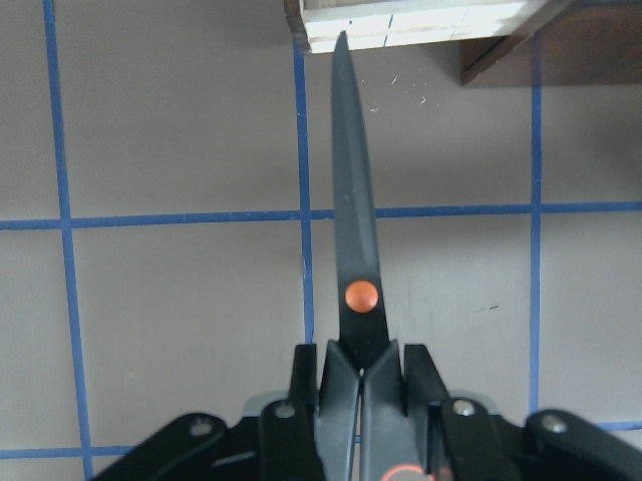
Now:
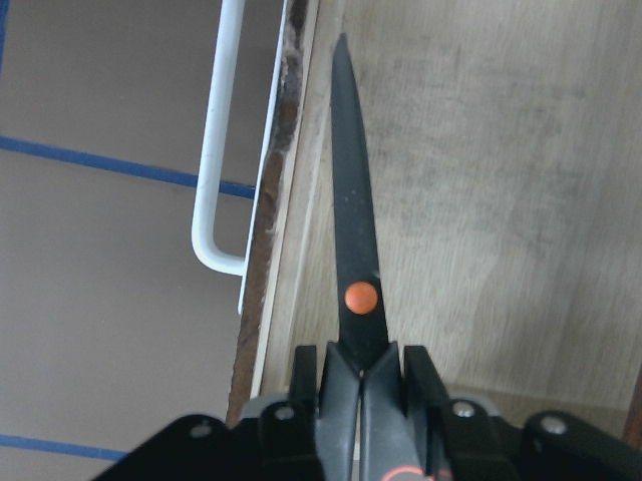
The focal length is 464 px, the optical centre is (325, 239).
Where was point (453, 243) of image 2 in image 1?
out of view
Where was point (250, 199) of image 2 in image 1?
out of view
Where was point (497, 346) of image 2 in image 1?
out of view
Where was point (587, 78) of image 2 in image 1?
out of view
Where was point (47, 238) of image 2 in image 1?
[112, 45]
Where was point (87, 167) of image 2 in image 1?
out of view
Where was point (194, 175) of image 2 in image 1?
out of view
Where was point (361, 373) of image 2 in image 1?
moved
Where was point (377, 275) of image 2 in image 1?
moved
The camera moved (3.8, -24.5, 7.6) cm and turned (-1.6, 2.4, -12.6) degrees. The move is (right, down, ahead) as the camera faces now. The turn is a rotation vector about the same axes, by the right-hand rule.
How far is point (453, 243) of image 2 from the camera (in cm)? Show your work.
Match in image 1: out of view, so can't triangulate
Estimated depth ≈ 25.7 cm
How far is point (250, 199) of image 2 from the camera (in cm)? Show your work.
Match in image 1: out of view, so can't triangulate
Estimated depth ≈ 37.1 cm
